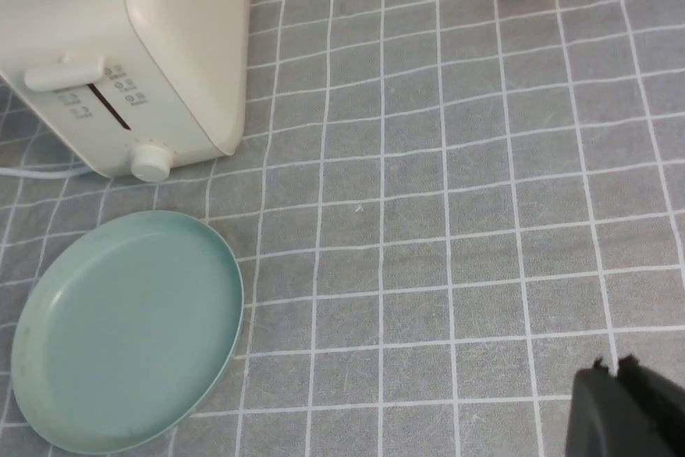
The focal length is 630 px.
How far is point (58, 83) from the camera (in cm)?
40.9
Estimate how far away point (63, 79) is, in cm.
40.6
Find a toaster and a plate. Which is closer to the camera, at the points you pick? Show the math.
Toaster: at (124, 68), depth ≈ 41.7 cm
Plate: at (127, 335), depth ≈ 48.4 cm
Compare the depths: 41.7 < 48.4
Closer: toaster
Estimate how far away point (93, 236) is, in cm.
52.0
